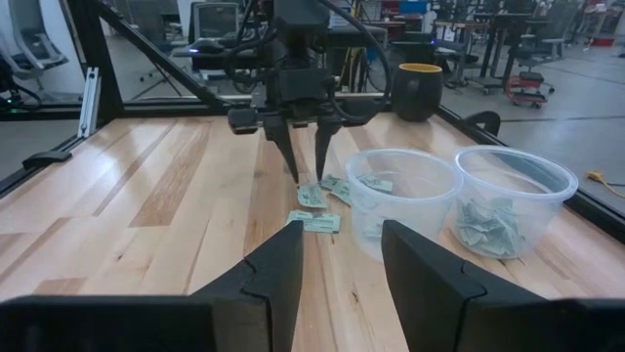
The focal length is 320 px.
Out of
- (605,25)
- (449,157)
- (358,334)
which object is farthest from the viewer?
(605,25)

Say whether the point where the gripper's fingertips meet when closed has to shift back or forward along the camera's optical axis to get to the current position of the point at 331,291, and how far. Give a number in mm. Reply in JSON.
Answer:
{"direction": "forward", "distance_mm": 174}

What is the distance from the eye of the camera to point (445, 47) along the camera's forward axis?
392.0cm

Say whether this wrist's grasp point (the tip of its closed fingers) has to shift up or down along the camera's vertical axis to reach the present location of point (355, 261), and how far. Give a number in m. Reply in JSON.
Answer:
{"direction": "down", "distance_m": 0.064}

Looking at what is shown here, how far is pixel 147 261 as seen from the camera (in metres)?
0.31

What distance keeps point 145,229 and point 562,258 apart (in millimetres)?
443

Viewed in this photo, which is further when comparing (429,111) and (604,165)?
(604,165)

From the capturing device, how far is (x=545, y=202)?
265mm

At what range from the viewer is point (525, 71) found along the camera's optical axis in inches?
143.74

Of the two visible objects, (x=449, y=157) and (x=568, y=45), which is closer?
(x=449, y=157)

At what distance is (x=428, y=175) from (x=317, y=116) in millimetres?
155

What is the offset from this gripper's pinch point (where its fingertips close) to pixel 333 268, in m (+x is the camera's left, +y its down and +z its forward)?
(-0.009, 0.069, 0.199)

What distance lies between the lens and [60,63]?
280.3 centimetres

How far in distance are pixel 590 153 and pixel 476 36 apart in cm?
182.4

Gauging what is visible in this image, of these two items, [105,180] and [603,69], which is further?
[603,69]

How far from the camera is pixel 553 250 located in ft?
1.08

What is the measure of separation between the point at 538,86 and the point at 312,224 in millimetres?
4313

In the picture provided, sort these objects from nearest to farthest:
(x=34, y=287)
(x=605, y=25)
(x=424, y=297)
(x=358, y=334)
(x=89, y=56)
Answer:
(x=424, y=297), (x=358, y=334), (x=34, y=287), (x=89, y=56), (x=605, y=25)

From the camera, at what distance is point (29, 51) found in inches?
100.38

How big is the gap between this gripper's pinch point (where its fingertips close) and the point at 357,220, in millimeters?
206

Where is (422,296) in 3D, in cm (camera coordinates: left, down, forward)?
(-2.6, 2.8, 7.6)

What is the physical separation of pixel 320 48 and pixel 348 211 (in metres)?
0.20

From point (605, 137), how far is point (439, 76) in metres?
3.48

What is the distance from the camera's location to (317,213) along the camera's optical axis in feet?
1.27

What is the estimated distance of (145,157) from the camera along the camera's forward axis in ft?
1.69

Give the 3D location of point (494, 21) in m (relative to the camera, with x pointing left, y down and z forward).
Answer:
(-2.050, -1.768, 3.557)

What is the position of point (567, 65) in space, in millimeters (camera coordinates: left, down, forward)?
(-3292, -1456, 4067)
